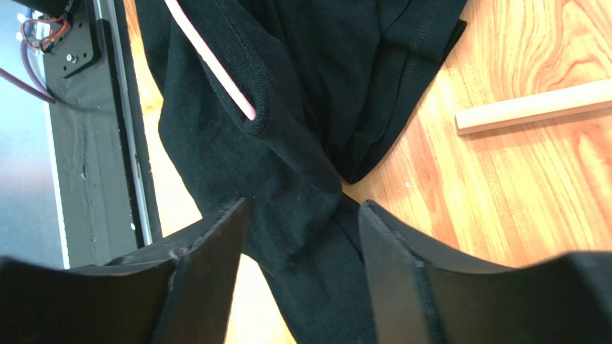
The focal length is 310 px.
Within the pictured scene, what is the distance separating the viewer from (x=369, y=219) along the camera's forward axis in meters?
0.123

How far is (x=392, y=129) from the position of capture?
226 mm

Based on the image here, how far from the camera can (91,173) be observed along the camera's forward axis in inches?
14.48

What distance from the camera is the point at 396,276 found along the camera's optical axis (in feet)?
0.292

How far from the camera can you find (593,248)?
0.184m

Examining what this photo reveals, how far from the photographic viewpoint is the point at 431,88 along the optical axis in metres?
0.223

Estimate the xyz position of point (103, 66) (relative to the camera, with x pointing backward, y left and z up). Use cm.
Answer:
(-36.9, 23.9, 12.6)

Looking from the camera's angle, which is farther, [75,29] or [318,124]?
[75,29]

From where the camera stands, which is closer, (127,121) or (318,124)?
(318,124)

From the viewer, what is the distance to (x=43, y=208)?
15.95 inches

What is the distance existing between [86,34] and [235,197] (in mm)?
316

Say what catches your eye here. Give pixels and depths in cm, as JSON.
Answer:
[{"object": "wooden post", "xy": [531, 107], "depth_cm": 17.9}]

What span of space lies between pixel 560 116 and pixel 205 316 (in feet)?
0.740

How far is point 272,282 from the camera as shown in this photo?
252 millimetres

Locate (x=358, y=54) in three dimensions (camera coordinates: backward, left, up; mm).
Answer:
(-206, -38, 78)

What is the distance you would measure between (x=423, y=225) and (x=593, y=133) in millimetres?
115

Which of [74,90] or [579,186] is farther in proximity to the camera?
[74,90]
